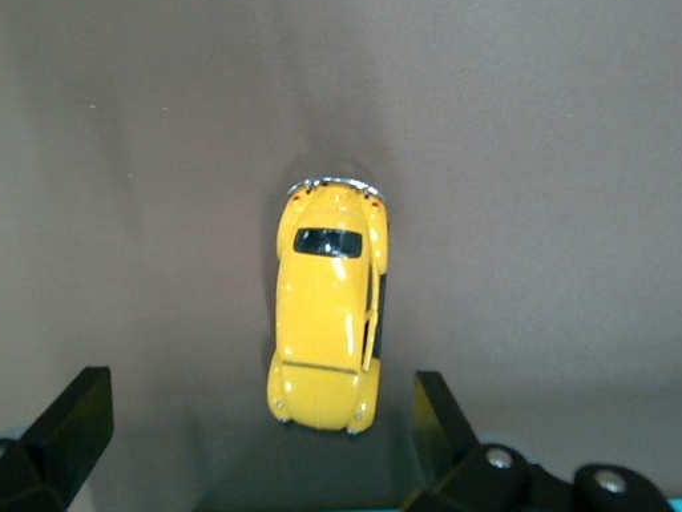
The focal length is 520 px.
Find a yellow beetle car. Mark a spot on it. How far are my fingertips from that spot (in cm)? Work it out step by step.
Where the fingertips would meet: at (267, 382), depth: about 16.4 cm
Yellow beetle car: at (331, 232), depth: about 20.0 cm
Forward = object depth - fingertip depth = 20.0 - 16.4 = 3.6 cm
Right of the fingertips: about 2.3 cm
Down from the fingertips: about -4.5 cm
Distance = sqrt(forward^2 + right^2 + down^2) = sqrt(3.6^2 + 2.3^2 + (-4.5)^2) = 6.2 cm
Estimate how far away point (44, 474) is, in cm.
11.2
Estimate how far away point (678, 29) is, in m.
0.19
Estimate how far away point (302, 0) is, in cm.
21.8
